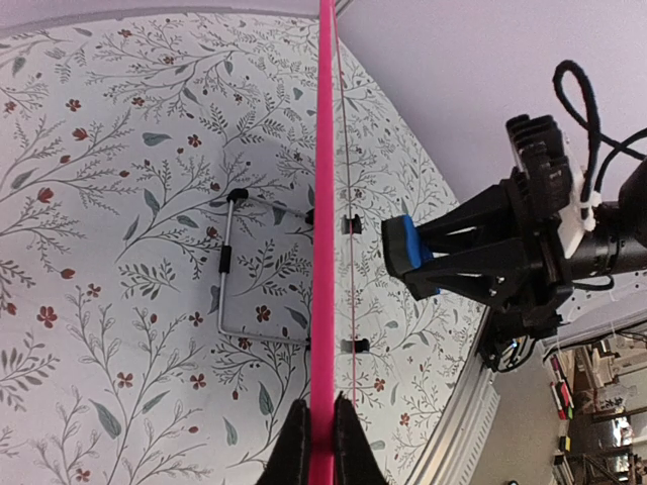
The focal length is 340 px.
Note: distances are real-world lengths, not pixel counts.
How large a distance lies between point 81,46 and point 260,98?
25.2cm

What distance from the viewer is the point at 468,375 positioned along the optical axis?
49.4 cm

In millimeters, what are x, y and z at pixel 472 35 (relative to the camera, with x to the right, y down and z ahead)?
(312, -415, 577)

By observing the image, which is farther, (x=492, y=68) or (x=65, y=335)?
(x=492, y=68)

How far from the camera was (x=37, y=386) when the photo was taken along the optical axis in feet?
0.583

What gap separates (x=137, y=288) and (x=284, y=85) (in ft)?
1.226

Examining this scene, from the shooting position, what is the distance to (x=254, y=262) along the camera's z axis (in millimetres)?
343

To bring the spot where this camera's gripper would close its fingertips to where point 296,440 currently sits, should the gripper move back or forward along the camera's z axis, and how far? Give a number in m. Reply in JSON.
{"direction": "back", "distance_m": 0.024}

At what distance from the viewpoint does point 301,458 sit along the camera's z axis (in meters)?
0.065

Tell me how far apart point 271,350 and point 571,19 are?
0.747 m

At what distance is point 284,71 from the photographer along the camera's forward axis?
50.8 centimetres

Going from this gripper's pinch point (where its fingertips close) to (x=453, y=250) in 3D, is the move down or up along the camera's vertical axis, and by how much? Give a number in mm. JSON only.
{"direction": "up", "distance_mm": 43}

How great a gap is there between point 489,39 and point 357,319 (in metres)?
0.602

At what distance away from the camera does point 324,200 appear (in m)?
0.113

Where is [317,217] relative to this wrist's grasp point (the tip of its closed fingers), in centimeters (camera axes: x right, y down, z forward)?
(-0.1, -5.8, 1.6)

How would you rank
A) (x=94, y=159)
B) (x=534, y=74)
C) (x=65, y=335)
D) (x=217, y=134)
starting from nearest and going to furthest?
(x=65, y=335) < (x=94, y=159) < (x=217, y=134) < (x=534, y=74)

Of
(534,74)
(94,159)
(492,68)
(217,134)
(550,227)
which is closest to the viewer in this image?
(550,227)

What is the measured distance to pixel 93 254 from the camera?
245 mm

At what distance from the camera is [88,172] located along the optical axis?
0.264m

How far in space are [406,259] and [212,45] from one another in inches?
16.72

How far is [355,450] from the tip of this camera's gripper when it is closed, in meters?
0.029

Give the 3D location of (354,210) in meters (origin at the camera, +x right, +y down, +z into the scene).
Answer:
(0.047, -0.038, 0.472)

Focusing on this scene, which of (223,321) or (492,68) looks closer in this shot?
(223,321)

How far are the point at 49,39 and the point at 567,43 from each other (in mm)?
825

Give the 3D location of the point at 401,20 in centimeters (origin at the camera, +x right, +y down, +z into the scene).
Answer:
(18.1, -48.5, 65.0)

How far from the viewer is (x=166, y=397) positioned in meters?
0.238

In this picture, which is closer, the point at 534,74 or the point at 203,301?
the point at 203,301
